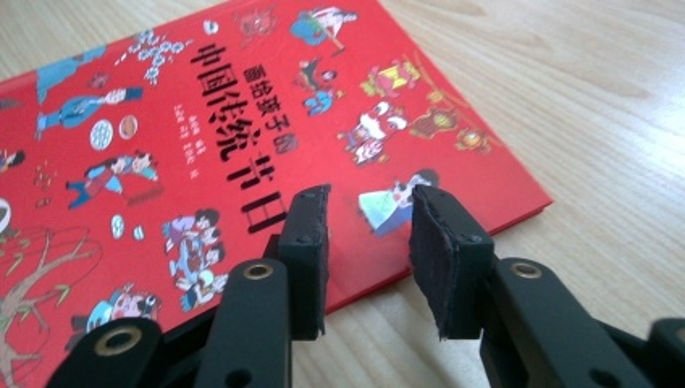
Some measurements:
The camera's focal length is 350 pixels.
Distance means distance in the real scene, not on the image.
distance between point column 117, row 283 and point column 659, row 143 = 0.207 meters.
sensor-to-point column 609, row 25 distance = 0.170 meters.
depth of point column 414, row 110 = 0.142 meters.
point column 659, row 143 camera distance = 0.136 meters.
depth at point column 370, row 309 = 0.116 meters.
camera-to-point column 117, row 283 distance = 0.119 meters.
